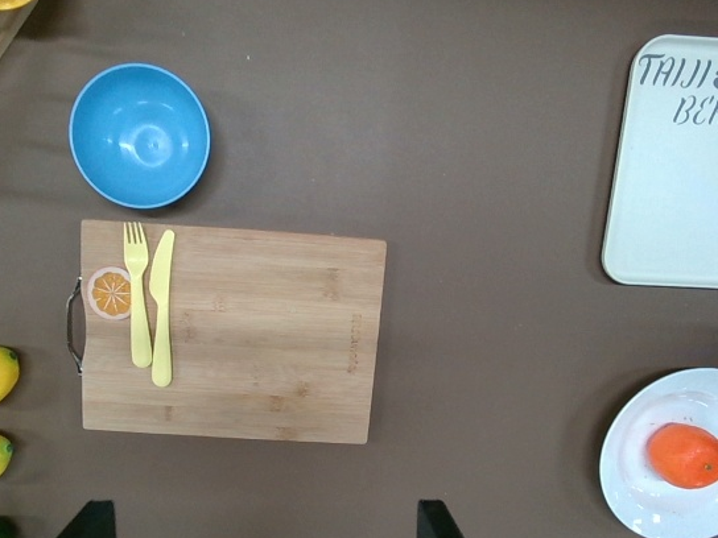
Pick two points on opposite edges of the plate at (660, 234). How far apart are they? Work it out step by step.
Physical size ≈ 26.9 cm
Opposite edges: (659, 37), (659, 285)
Size in pixels = 285 - 37 = 248 px
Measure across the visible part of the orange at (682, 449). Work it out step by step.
Physical size ≈ 7.3 cm
Opposite edges: (682, 423), (682, 487)
Size in pixels = 487 - 423 = 64 px
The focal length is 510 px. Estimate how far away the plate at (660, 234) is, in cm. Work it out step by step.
Distance = focal length · physical size / size in pixels = 510 · 26.9 / 248 = 55.3 cm
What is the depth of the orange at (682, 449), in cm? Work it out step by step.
Distance = focal length · physical size / size in pixels = 510 · 7.3 / 64 = 58.2 cm
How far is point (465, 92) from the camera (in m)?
0.549
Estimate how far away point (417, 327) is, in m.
0.591
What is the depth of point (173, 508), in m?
0.616
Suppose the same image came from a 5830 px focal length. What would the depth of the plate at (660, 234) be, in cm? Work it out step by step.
Distance = focal length · physical size / size in pixels = 5830 · 26.9 / 248 = 632.4 cm
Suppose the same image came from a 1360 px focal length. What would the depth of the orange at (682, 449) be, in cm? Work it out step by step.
Distance = focal length · physical size / size in pixels = 1360 · 7.3 / 64 = 155.1 cm
